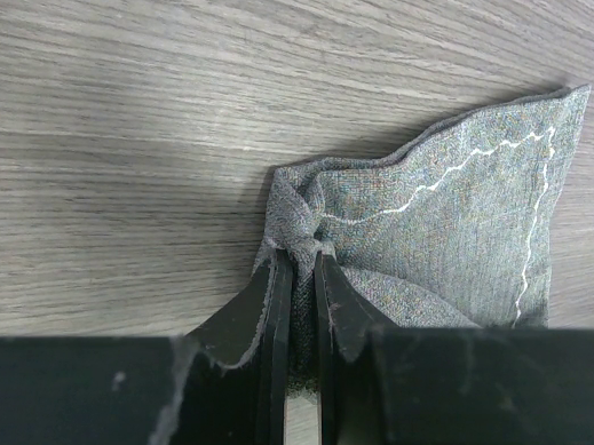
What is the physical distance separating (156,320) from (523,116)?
194mm

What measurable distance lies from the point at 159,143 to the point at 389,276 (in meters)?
0.124

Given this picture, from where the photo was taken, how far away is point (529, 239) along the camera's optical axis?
0.889 feet

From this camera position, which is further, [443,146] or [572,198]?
[572,198]

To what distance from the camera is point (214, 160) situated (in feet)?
0.461

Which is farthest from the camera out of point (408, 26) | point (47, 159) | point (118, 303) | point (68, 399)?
point (408, 26)

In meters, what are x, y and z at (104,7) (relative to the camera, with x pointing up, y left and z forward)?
(0.053, 0.047, 0.110)

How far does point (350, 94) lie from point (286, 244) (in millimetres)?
58

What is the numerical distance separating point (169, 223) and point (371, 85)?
0.087m

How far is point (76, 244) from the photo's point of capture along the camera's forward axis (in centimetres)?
12.7

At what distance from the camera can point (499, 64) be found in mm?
197

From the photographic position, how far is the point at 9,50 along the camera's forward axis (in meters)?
0.103

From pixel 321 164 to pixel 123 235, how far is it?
71 millimetres

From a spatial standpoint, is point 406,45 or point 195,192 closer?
point 195,192

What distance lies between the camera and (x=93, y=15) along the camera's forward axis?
0.357ft

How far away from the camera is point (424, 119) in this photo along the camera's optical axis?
18.4cm

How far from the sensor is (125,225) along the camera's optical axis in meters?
0.133

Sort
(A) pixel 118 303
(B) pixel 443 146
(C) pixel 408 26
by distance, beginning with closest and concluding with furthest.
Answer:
(A) pixel 118 303 < (C) pixel 408 26 < (B) pixel 443 146

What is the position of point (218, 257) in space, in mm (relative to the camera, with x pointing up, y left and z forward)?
(-12, 27, 154)

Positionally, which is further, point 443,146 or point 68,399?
point 443,146

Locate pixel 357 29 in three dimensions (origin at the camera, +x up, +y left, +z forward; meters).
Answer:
(0.066, -0.021, 0.151)

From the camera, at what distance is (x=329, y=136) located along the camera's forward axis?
0.161 metres

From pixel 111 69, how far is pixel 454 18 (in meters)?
0.131
